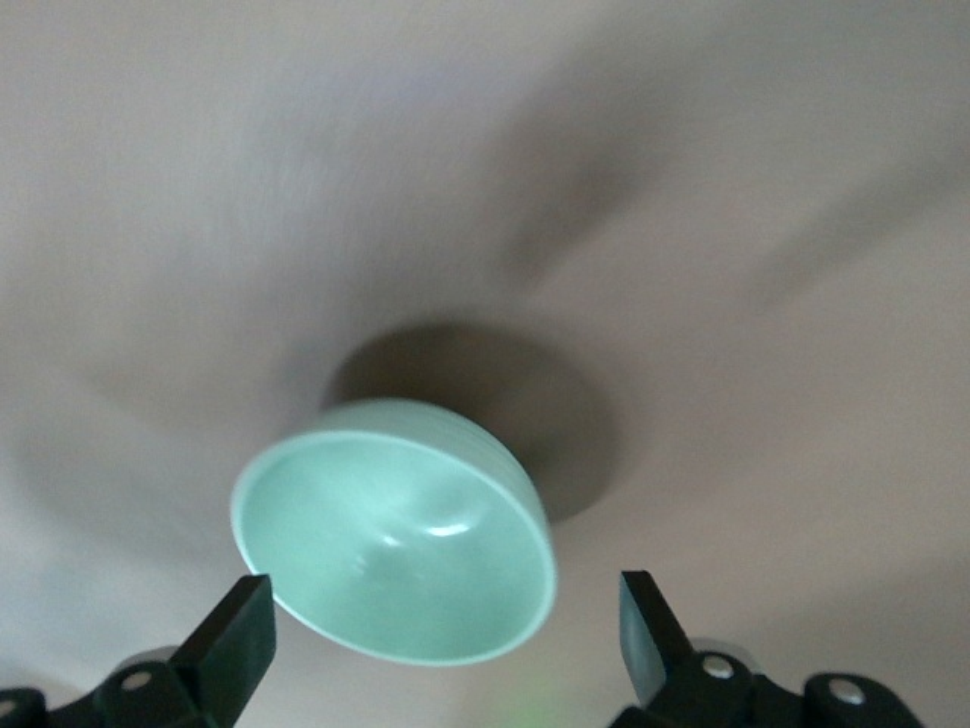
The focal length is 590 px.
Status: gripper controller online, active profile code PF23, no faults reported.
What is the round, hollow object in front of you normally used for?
Holding food
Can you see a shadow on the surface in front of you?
Yes, several shadows
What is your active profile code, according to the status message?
PF23
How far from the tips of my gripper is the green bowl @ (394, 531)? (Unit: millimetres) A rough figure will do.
111 mm
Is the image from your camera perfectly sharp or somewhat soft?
Somewhat soft and grainy
